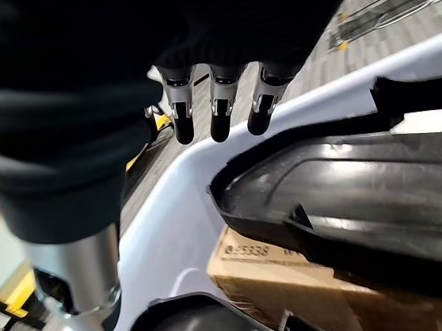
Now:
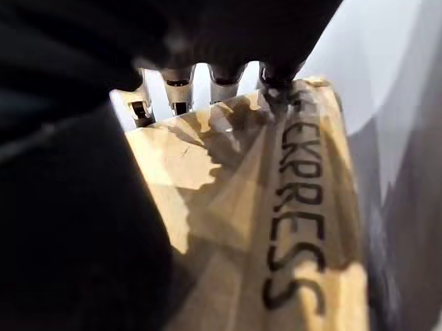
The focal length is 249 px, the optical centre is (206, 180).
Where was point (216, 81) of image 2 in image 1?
on the gripper
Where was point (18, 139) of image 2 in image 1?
on the gripper
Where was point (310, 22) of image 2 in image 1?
on the gripper
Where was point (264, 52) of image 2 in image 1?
on the gripper
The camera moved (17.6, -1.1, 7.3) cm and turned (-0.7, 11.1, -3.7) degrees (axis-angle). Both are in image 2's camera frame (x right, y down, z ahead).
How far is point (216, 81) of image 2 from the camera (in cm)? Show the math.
Match in image 1: it moves with the camera, so can't triangulate
Depth ≈ 11.5 cm
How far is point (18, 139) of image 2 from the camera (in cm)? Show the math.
Match in image 1: it moves with the camera, so can't triangulate
Depth ≈ 4.8 cm
